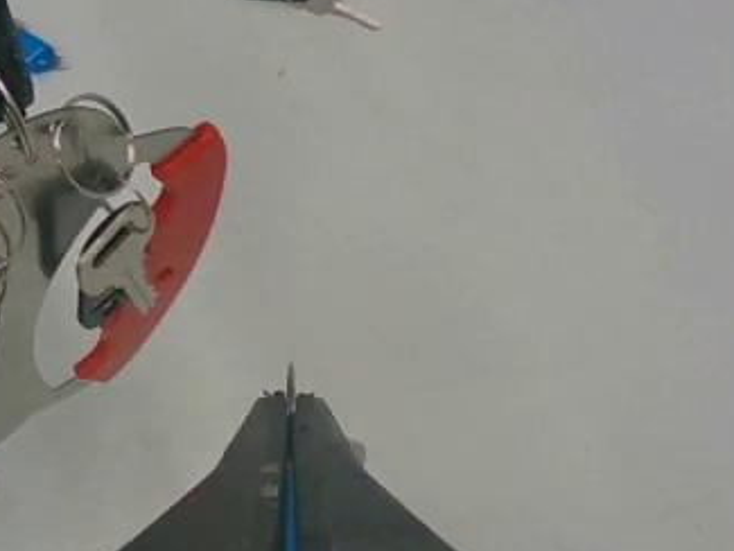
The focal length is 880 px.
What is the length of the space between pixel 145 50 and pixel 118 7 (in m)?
0.036

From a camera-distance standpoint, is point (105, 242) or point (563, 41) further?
point (563, 41)

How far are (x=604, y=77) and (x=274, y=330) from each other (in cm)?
27.5

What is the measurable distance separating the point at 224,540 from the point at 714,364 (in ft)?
1.431

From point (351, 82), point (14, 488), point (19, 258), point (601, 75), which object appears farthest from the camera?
point (601, 75)

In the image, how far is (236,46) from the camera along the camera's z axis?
51.0cm

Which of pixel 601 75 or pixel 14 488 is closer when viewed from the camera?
pixel 14 488

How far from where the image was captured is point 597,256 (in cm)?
49.1

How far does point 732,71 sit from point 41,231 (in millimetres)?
513

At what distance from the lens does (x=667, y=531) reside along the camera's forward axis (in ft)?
1.384

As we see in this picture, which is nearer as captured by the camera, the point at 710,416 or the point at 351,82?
the point at 710,416

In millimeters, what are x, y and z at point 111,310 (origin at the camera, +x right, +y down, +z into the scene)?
(-69, 10, 234)

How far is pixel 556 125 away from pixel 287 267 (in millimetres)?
193

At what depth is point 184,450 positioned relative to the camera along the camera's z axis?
0.388 metres

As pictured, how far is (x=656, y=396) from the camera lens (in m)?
0.457

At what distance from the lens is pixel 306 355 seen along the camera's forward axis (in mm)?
424

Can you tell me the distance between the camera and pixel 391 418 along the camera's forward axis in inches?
16.45

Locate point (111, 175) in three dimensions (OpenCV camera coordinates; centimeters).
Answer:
(-5.8, -2.3, 19.8)

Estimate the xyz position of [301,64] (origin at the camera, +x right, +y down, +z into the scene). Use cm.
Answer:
(-3.9, -12.1, 51.4)

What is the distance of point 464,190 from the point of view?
1.619 ft

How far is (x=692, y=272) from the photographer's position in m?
0.500

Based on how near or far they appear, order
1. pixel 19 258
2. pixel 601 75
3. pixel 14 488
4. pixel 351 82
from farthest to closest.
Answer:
pixel 601 75 > pixel 351 82 > pixel 14 488 > pixel 19 258

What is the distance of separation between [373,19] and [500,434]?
10.44 inches
